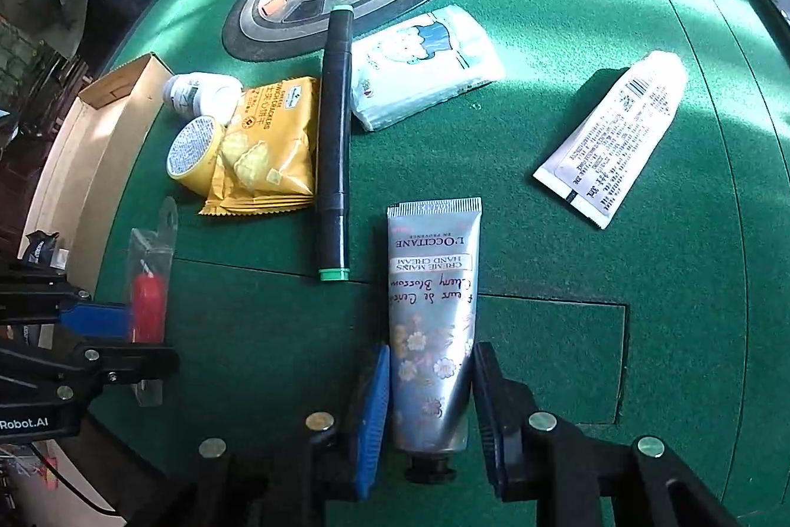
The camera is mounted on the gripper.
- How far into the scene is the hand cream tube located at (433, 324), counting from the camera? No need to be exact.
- about 11 cm
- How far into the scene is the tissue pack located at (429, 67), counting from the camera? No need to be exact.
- about 15 cm
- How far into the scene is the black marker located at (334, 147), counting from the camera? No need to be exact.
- about 14 cm
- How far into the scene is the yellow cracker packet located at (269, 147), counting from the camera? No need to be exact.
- about 14 cm
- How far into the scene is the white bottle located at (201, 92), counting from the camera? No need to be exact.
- about 16 cm
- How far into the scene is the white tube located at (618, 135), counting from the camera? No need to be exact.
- about 13 cm
